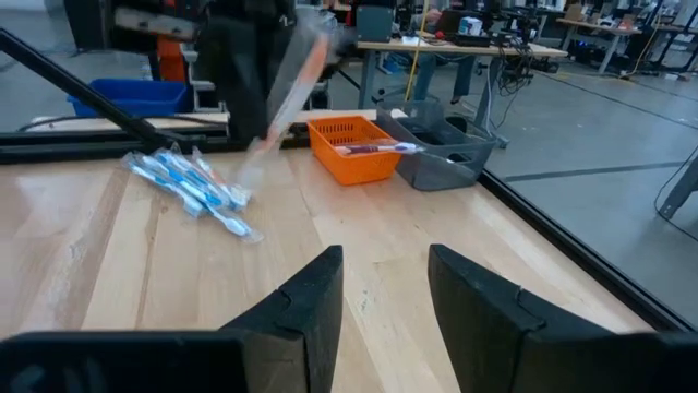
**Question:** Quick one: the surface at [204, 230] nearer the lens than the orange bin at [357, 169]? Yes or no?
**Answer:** yes

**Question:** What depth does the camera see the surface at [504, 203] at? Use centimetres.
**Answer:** 54.5 centimetres

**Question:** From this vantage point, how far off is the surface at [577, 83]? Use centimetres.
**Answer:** 506.4 centimetres

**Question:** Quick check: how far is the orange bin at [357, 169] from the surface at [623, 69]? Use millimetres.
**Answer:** 6572 millimetres

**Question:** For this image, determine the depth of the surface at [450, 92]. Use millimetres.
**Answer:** 3688 millimetres

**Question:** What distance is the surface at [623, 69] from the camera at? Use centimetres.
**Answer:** 527.7 centimetres

